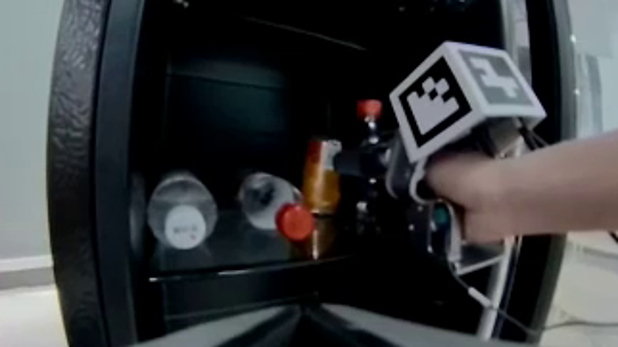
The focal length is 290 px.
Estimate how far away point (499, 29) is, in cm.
25.7
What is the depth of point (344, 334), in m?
0.083
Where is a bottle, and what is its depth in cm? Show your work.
Position in the image: (261, 198)
Endpoints: (248, 219), (283, 178)
Span in pixels = √((283 - 248)² + (219 - 178)²) = 54 px
Actual span ≈ 6.6 cm
Distance = focal length × actual span / span in pixels = 290 × 6.6 / 54 = 35.4 cm
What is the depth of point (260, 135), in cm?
47.2
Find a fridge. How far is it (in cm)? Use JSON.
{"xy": [175, 50], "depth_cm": 39.7}
